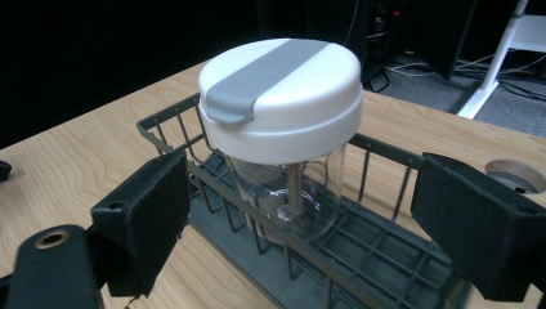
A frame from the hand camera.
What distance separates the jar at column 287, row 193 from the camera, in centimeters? 14.1 cm
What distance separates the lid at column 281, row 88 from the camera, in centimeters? 11.6 cm
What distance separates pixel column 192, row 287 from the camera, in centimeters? 22.0 cm
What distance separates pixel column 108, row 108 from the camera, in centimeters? 47.3 cm
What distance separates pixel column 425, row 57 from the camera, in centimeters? 166.0 cm
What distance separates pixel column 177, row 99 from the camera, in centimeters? 47.6 cm
